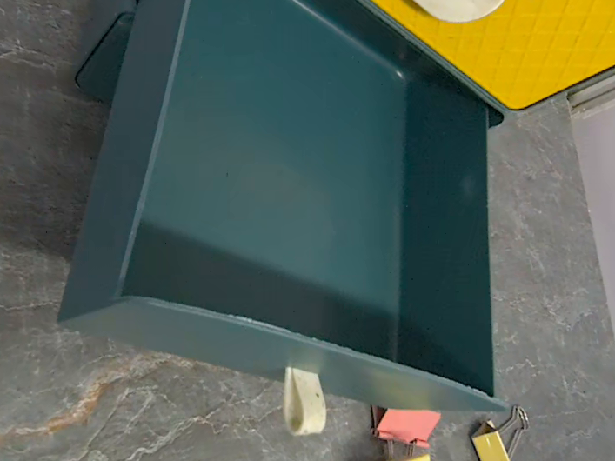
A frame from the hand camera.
The camera sees the spot at pixel <556, 339> at a depth of 60.8cm.
Between the spot at pixel <126, 24> and the spot at pixel <512, 336>, the lens is nearest to the spot at pixel <126, 24>.
From the viewpoint of this photo, the spot at pixel <122, 201> is 18.8cm away.
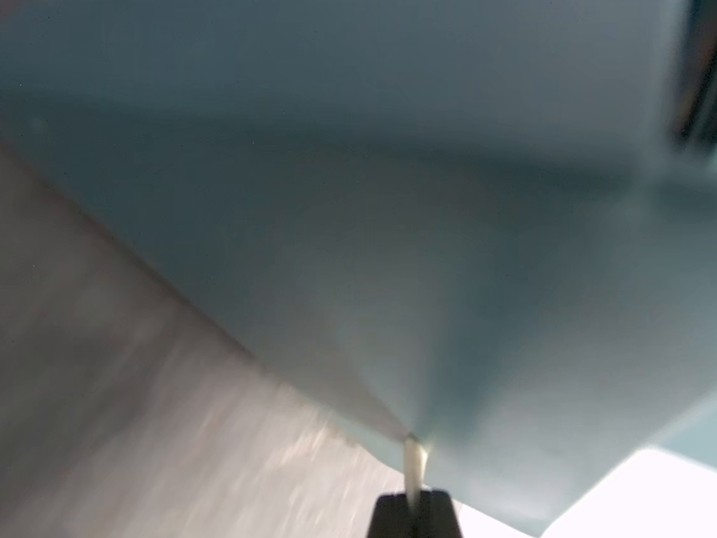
The camera sees the spot at pixel <50, 239> at a depth of 6.4cm.
Between the spot at pixel <29, 353> and the spot at pixel <139, 475>, the lens is nearest to the spot at pixel <29, 353>.
From the viewpoint of this photo, the spot at pixel <319, 463> is 15.4cm away.
